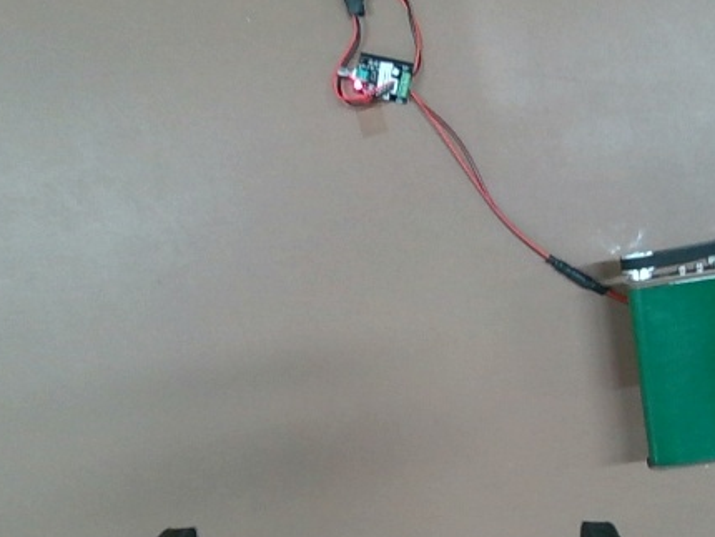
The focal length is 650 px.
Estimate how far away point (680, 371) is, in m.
0.52
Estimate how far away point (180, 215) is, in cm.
60.0
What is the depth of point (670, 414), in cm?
52.3
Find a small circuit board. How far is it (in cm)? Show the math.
Position in the image: (379, 77)
Endpoints: (350, 72), (409, 84)
Size in pixels = √((409 - 350)² + (84 - 72)²) = 60 px
True size ≈ 5.3 cm
Distance = focal length × true size / size in pixels = 650 × 5.3 / 60 = 57.4 cm
